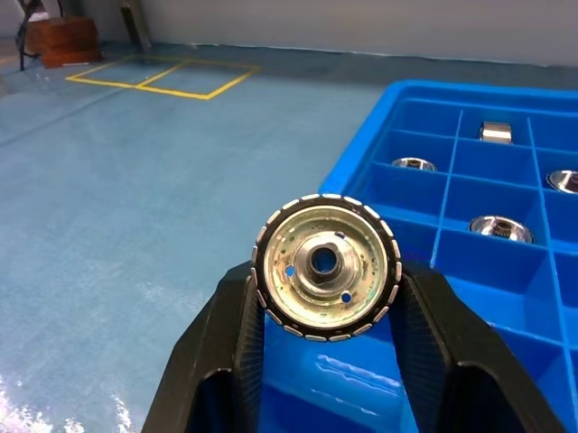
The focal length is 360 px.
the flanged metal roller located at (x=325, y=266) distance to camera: 9 cm
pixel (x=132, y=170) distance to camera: 37 cm
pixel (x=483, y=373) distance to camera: 6 cm
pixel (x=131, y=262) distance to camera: 26 cm
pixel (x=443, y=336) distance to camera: 7 cm
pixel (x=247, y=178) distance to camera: 35 cm
